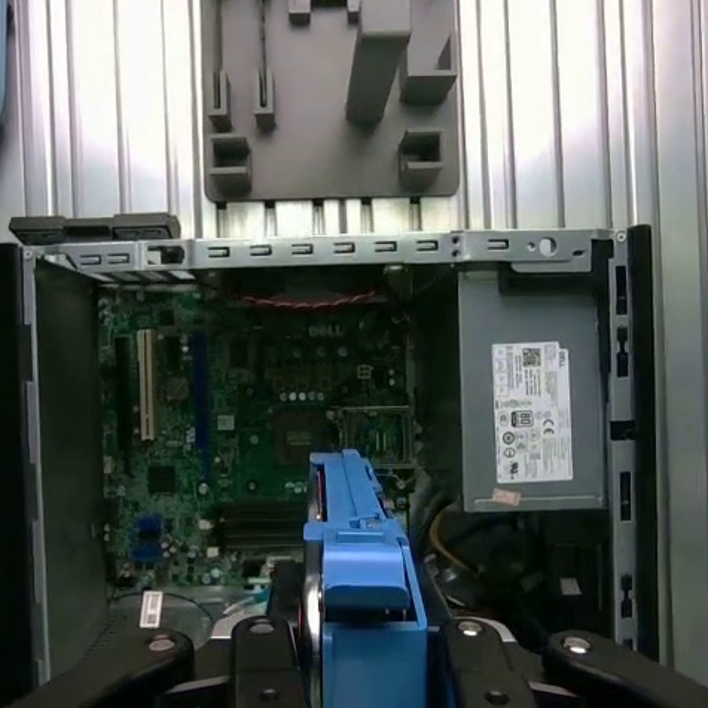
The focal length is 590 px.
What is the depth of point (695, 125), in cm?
48.5
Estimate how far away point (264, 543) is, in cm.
46.5
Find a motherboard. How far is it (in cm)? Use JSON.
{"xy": [223, 388], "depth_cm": 46.8}
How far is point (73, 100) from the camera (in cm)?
48.5
